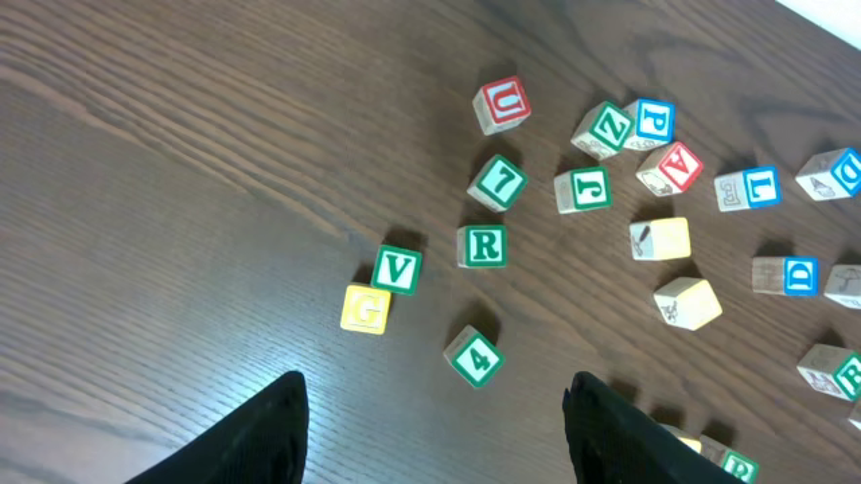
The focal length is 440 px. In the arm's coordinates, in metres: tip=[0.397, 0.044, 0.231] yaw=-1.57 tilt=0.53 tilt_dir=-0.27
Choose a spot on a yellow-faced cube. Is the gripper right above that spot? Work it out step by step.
Yellow-faced cube: at (363, 316)
Going straight down, the gripper lands at: (384, 305)
Error right in the picture ≈ -0.014 m
Error up in the picture ≈ -0.008 m
Picture right, in the arm's axes = (cos(yaw), sin(yaw)) = (cos(-1.57), sin(-1.57)) = (0.001, -1.000)
Picture up, in the arm's axes = (-sin(yaw), cos(yaw)) = (1.000, 0.001)
Move = error right × picture right + error up × picture up = -0.014 × (0.001, -1.000) + (-0.008) × (1.000, 0.001) = (-0.008, 0.014) m
New position = tip + move = (0.397, 0.044) + (-0.008, 0.014) = (0.389, 0.058) m
Length of the move = √((-0.008)² + 0.014²) = 0.016 m
Lined up (within 0.02 m)? 0.016 < 0.02, so yes
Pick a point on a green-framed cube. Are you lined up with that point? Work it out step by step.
Green-framed cube: at (498, 186)
Going straight down, the gripper lands at: (384, 305)
Error right in the picture ≈ 0.079 m
Error up in the picture ≈ 0.085 m
Picture right, in the arm's axes = (cos(yaw), sin(yaw)) = (cos(-1.57), sin(-1.57)) = (0.001, -1.000)
Picture up, in the arm's axes = (-sin(yaw), cos(yaw)) = (1.000, 0.001)
Move = error right × picture right + error up × picture up = 0.079 × (0.001, -1.000) + 0.085 × (1.000, 0.001) = (0.085, -0.079) m
New position = tip + move = (0.397, 0.044) + (0.085, -0.079) = (0.482, -0.035) m
Length of the move = √(0.085² + (-0.079)²) = 0.116 m
Lined up (within 0.02 m)? 0.116 ≥ 0.02, so no
